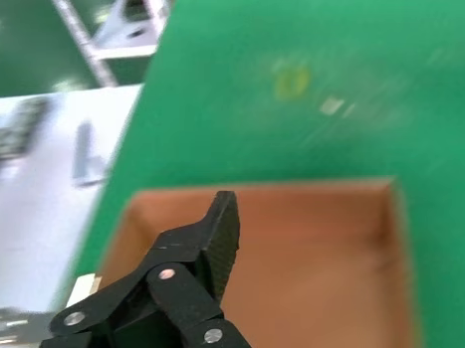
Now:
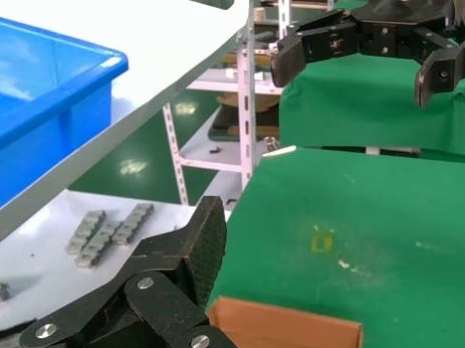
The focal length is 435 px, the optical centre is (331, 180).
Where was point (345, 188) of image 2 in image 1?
[307, 8]
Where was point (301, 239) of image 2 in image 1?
[259, 85]
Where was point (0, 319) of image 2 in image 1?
out of view
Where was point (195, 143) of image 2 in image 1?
[109, 31]
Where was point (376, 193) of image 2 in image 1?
[354, 6]
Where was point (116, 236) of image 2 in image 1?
out of view
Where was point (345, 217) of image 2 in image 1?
[316, 44]
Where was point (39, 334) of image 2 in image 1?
on the gripper
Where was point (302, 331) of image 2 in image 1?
[293, 214]
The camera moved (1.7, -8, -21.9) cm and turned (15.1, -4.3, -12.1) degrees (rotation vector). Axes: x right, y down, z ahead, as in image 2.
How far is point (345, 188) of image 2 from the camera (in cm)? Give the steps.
Same point in image 1: (307, 8)
Lens distortion: small
Without the rotation = (307, 8) rotated by (-15.1, 4.3, 12.1) degrees = (363, 132)
Disparity in y = 132 - 188 = -56 px
Pixels from centre = 132 - 180 = -48 px
Depth = (focal length * move down - pixels from centre * move ahead) / disparity = (435 * (-8) - (-48) * (-21.9)) / (-56) = (-3480 - 1051.2) / (-56) = -4531.2 / (-56) = 80.9 cm
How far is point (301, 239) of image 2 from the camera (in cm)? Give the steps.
Same point in image 1: (259, 85)
Lens distortion: small
Without the rotation = (259, 85) rotated by (-15.1, 4.3, 12.1) degrees = (302, 192)
Disparity in y = 192 - 239 = -47 px
Pixels from centre = 192 - 180 = 12 px
Depth = (focal length * move down - pixels from centre * move ahead) / disparity = (435 * (-8) - 12 * (-21.9)) / (-47) = (-3480 - (-262.8)) / (-47) = -3217.2 / (-47) = 68.5 cm
